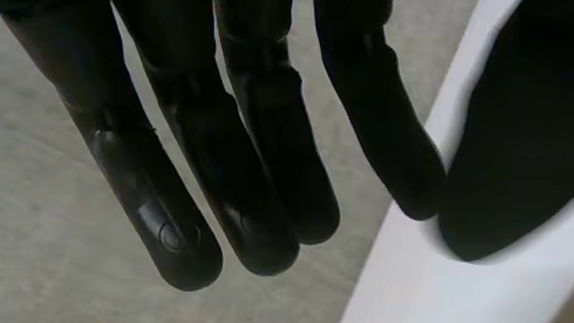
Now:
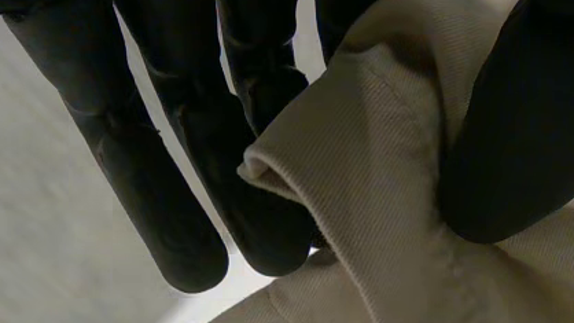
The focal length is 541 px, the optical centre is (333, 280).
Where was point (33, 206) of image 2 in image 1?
out of view
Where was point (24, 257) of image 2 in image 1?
out of view
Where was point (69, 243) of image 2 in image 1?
out of view
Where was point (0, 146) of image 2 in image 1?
out of view
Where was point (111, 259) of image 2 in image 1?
out of view
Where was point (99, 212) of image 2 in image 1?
out of view
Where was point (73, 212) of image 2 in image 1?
out of view
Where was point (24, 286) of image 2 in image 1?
out of view
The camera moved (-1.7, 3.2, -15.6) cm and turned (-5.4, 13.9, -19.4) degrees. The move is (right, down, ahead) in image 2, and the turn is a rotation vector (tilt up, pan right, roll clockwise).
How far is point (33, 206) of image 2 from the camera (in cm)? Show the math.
Match in image 1: out of view, so can't triangulate
Depth by eye ≈ 58.1 cm
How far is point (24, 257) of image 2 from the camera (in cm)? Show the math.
Match in image 1: out of view, so can't triangulate
Depth by eye ≈ 58.4 cm
